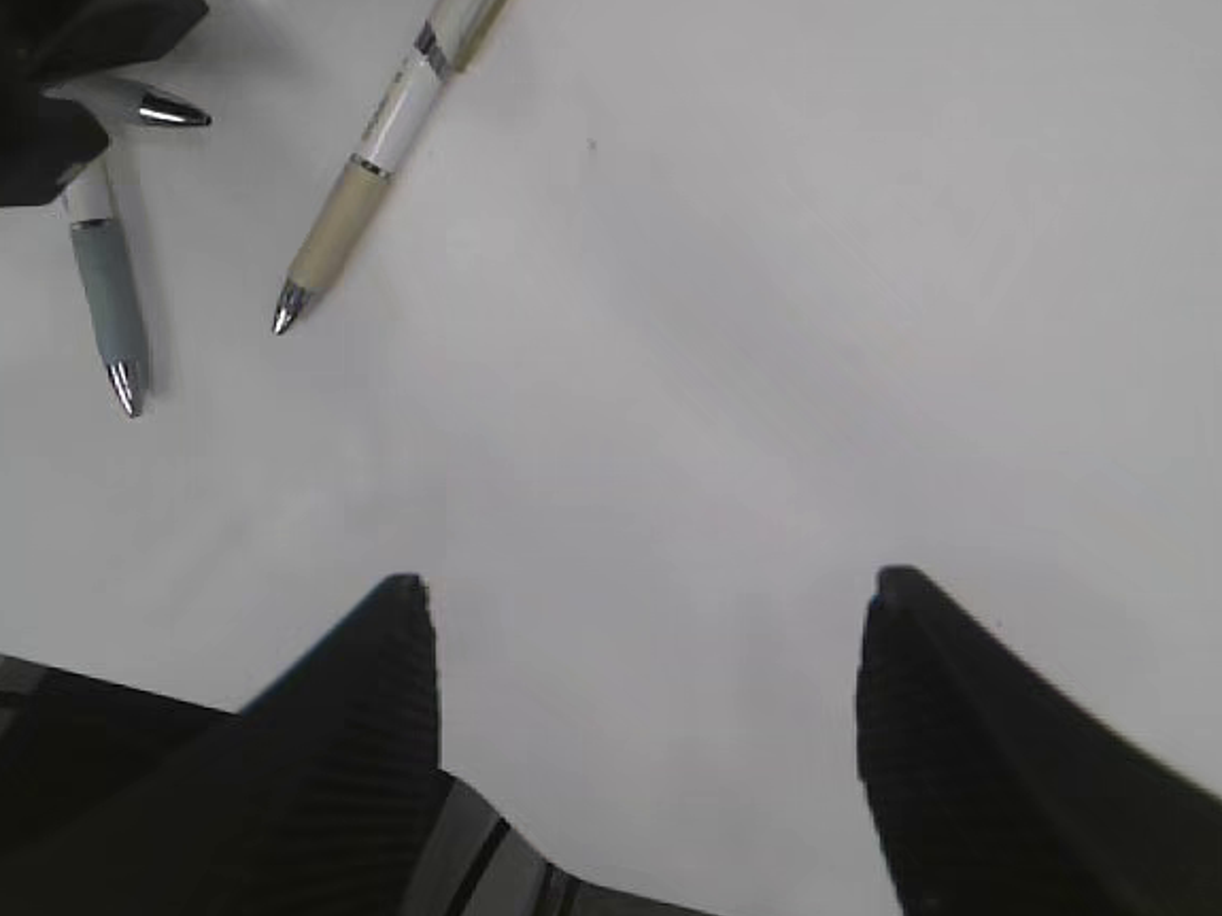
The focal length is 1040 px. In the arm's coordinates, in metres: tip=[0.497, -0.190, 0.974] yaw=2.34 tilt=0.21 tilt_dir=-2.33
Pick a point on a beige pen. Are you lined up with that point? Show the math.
Beige pen: at (394, 126)
Where the gripper would land: (639, 336)
Offset right in the image ~ -0.066 m
Offset up in the image ~ 0.060 m
Image right, in the arm's axes = (cos(yaw), sin(yaw)) = (cos(2.34), sin(2.34)) = (-0.696, 0.718)
Image up, in the arm's axes = (-sin(yaw), cos(yaw)) = (-0.718, -0.696)
Move = offset right * image right + offset up * image up = -0.066 * (-0.696, 0.718) + 0.060 * (-0.718, -0.696) = (0.003, -0.089) m
New position = tip + move = (0.497, -0.190) + (0.003, -0.089) = (0.500, -0.279) m
Distance to move = sqrt(0.003**2 + (-0.089)**2) = 0.089 m
Lined up (within 0.02 m)? 0.089 >= 0.02, so no
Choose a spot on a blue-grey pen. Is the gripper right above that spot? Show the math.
Blue-grey pen: at (100, 273)
Where the gripper would land: (639, 336)
Offset right in the image ~ -0.149 m
Offset up in the image ~ 0.020 m
Image right, in the arm's axes = (cos(yaw), sin(yaw)) = (cos(2.34), sin(2.34)) = (-0.696, 0.718)
Image up, in the arm's axes = (-sin(yaw), cos(yaw)) = (-0.718, -0.696)
Move = offset right * image right + offset up * image up = -0.149 * (-0.696, 0.718) + 0.020 * (-0.718, -0.696) = (0.089, -0.121) m
New position = tip + move = (0.497, -0.190) + (0.089, -0.121) = (0.586, -0.311) m
Distance to move = sqrt(0.089**2 + (-0.121)**2) = 0.150 m
Lined up (within 0.02 m)? 0.150 >= 0.02, so no
